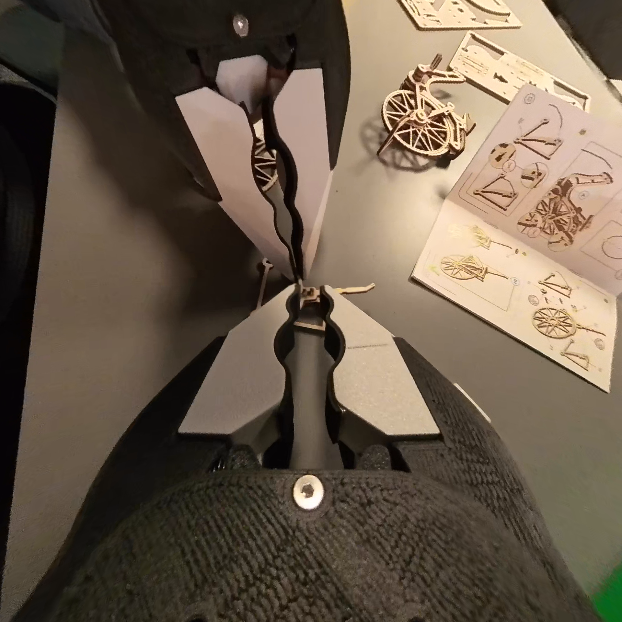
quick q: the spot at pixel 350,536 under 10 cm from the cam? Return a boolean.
True
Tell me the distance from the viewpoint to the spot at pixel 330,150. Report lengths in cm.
13.0 cm
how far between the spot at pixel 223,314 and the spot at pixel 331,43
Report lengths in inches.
5.5 in
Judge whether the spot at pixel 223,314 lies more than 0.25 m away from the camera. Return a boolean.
False
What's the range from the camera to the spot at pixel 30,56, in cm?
28.2 cm
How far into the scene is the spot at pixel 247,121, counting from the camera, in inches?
4.5 in
